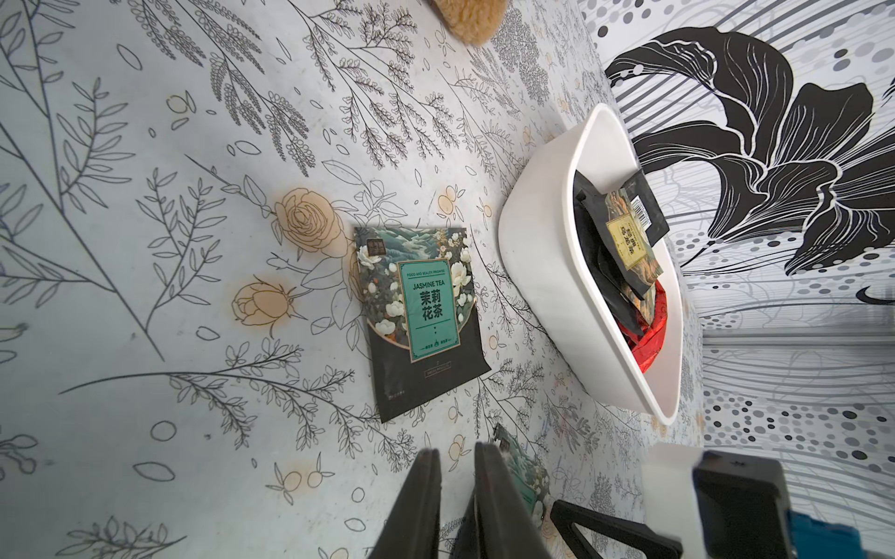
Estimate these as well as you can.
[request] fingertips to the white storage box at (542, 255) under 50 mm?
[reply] No
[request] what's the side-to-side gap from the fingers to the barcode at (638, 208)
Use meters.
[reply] Looks like 0.175 m to the right.
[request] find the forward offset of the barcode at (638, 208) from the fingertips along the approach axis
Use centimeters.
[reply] About 23.0 cm along the axis.
